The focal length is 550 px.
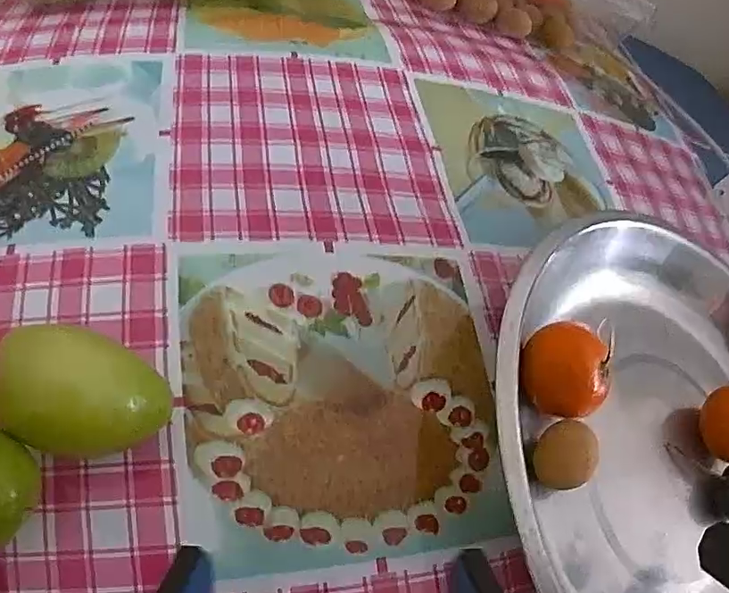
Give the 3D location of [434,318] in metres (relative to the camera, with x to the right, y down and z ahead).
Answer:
(0.027, 0.008, 0.212)

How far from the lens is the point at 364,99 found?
0.890ft

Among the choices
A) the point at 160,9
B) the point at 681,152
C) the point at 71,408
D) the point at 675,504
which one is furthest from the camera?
the point at 681,152

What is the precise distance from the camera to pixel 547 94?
1.091 ft

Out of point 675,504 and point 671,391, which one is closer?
point 675,504

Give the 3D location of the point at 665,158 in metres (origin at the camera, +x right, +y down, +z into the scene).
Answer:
(0.218, -0.111, 0.352)

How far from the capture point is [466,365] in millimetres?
206

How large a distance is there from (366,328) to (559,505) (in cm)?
9.9

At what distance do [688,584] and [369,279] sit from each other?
7.57 inches

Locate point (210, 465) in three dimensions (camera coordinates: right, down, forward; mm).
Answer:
(-48, 51, 158)

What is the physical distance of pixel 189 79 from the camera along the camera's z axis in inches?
9.65

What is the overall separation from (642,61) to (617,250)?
347 millimetres

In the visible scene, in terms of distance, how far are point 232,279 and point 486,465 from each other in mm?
113

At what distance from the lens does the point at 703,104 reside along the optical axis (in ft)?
1.56

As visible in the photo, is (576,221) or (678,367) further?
(678,367)

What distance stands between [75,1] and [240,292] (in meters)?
0.23

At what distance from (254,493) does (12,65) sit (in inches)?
9.64

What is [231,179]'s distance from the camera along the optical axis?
0.22 metres

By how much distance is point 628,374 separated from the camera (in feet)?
0.76

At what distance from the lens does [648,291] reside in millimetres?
256

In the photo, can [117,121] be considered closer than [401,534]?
No

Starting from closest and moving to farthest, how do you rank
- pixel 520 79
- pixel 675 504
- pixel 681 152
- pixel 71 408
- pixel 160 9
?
pixel 71 408 → pixel 675 504 → pixel 160 9 → pixel 520 79 → pixel 681 152

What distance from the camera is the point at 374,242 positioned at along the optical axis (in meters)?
0.22
